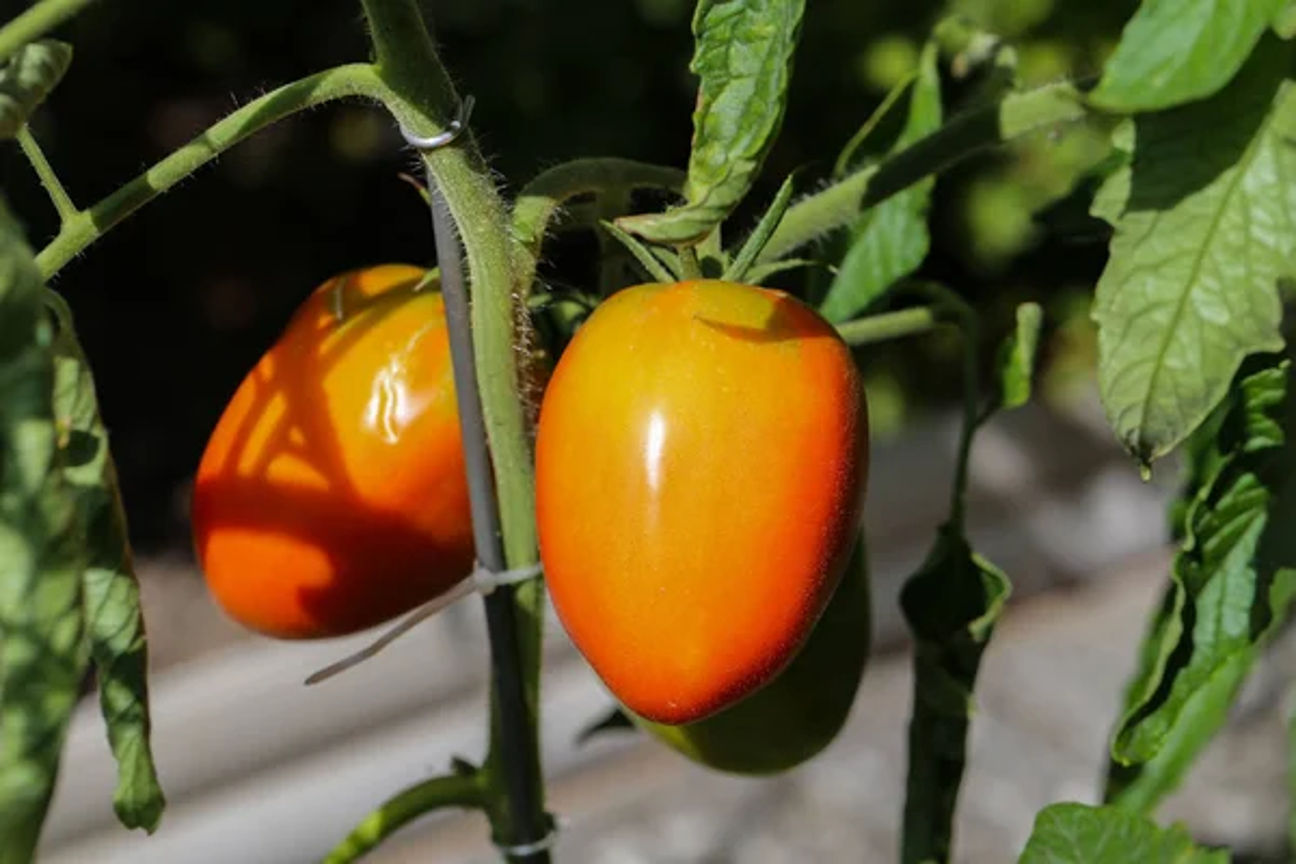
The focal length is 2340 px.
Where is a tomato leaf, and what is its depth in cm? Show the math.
Position in the image: (106, 584)
Opposite edges: (59, 299), (150, 830)
Size in the image = √((150 - 59)² + (830 - 299)²) = 539 px
Physical size ≈ 8.9 cm
Depth = focal length · physical size / size in the image = 2340 · 8.9 / 539 = 38.6 cm
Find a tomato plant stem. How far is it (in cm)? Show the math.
Position in the image: (201, 156)
Opposite edges: (37, 255), (366, 65)
Size in the image = √((366 - 37)² + (255 - 65)²) = 380 px
Physical size ≈ 6.0 cm
Depth = focal length · physical size / size in the image = 2340 · 6.0 / 380 = 36.9 cm
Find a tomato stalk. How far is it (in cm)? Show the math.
Position in the image: (893, 325)
Opposite edges: (841, 335), (949, 316)
Size in the image = √((949 - 841)² + (335 - 316)²) = 110 px
Physical size ≈ 2.2 cm
Depth = focal length · physical size / size in the image = 2340 · 2.2 / 110 = 46.8 cm
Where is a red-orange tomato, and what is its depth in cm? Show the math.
Position in the image: (696, 489)
Opposite edges: (666, 722), (726, 286)
Size in the image = √((726 - 666)² + (722 - 286)²) = 440 px
Physical size ≈ 7.2 cm
Depth = focal length · physical size / size in the image = 2340 · 7.2 / 440 = 38.3 cm
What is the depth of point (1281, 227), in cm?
38.8
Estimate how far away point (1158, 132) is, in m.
0.39
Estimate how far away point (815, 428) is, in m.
0.38
